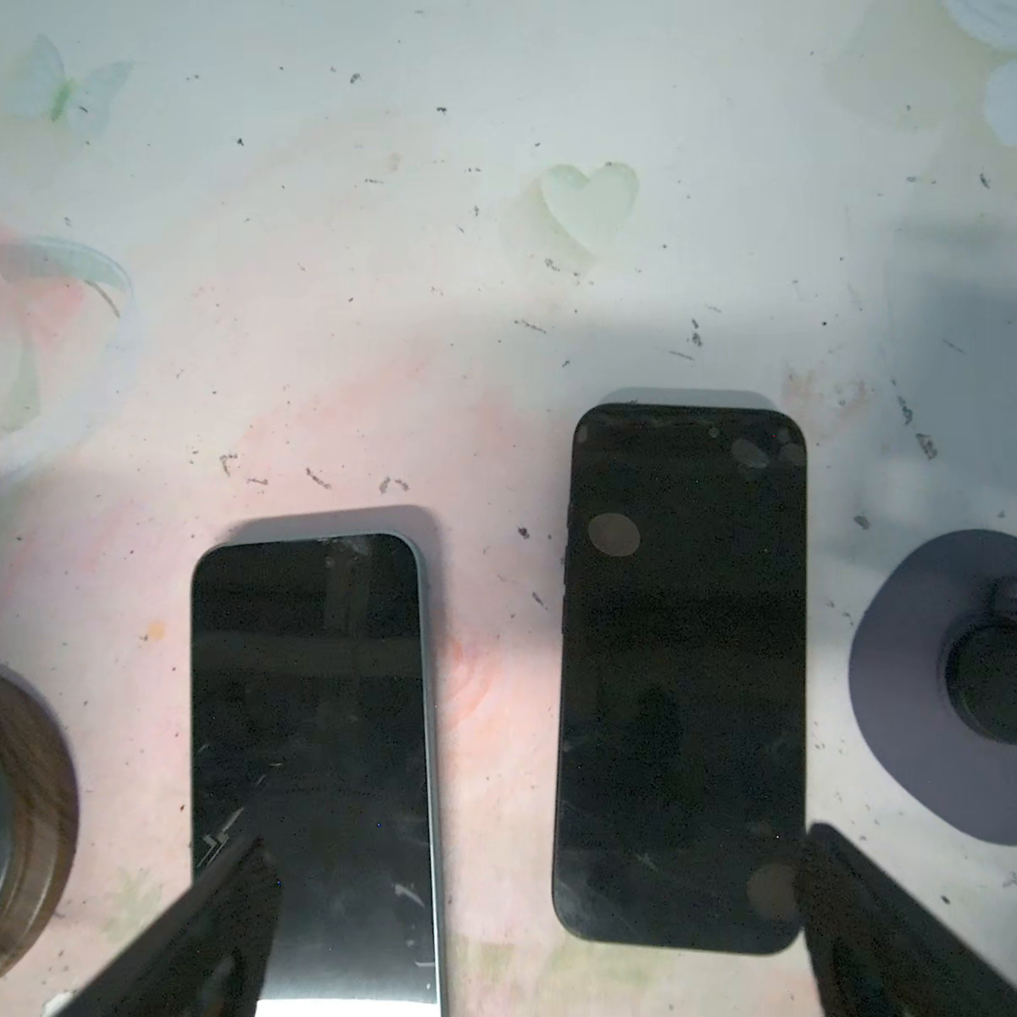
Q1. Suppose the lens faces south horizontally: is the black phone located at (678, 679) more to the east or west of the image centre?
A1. West

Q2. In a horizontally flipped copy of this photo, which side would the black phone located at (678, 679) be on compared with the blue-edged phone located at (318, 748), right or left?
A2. Left

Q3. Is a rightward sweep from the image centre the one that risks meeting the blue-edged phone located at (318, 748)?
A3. No

